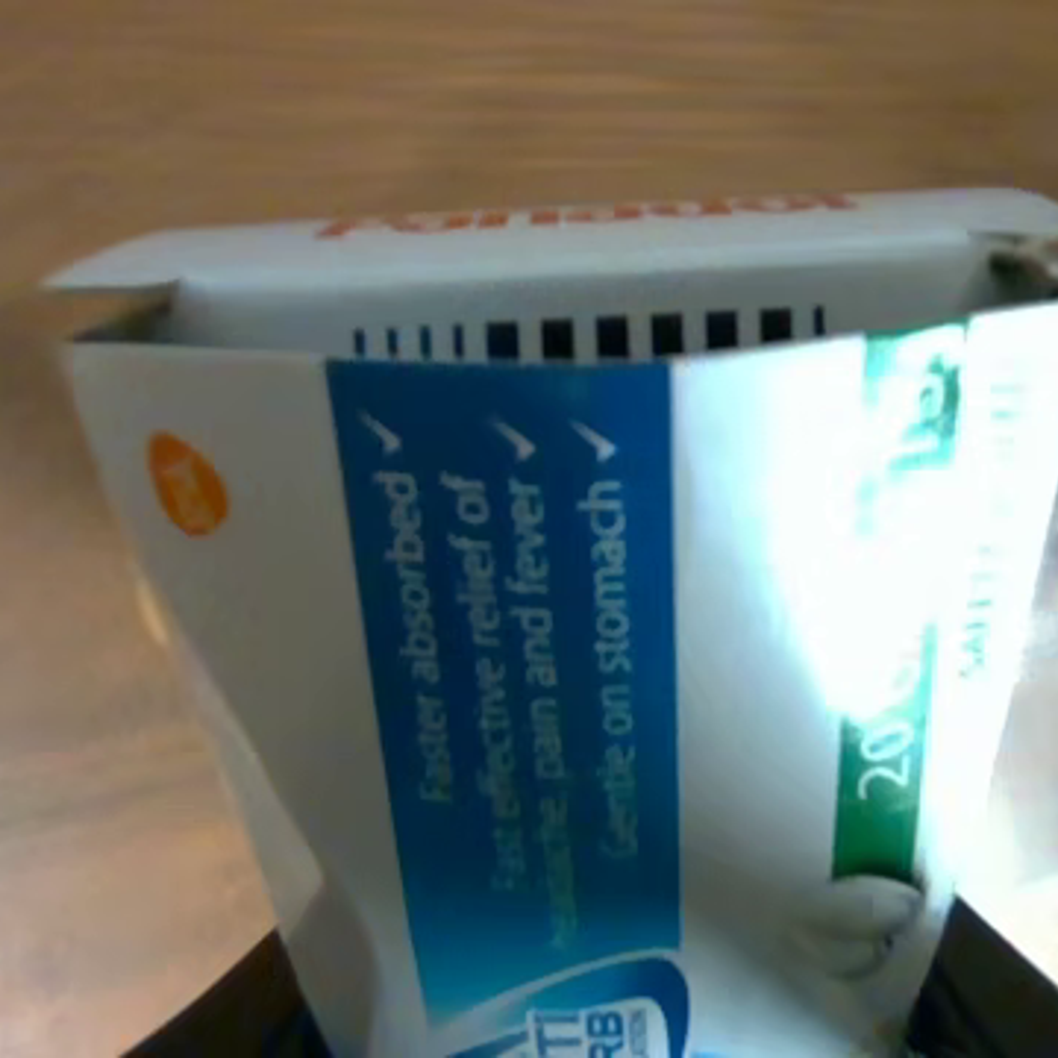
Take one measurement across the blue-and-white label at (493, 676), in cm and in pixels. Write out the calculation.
Real size ≈ 1.6 cm
Opposite edges: (373, 694), (673, 650)
Size in pixels = √((673 - 373)² + (694 - 650)²) = 303 px
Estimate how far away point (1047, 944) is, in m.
0.434
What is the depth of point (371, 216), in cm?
24.8
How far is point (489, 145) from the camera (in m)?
0.254
